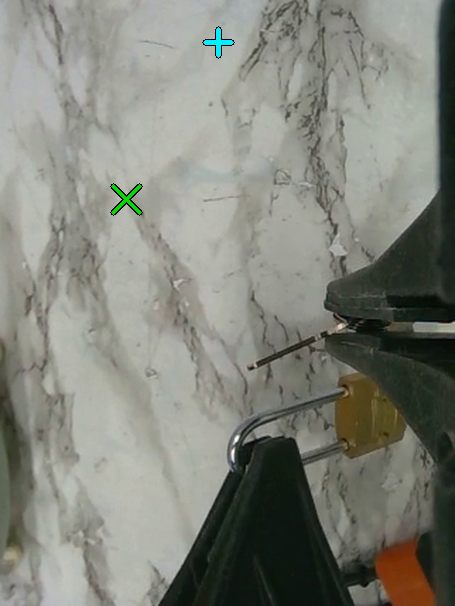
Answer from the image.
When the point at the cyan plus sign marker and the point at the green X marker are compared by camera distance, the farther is the point at the green X marker.
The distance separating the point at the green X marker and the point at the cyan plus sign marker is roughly 0.09 m.
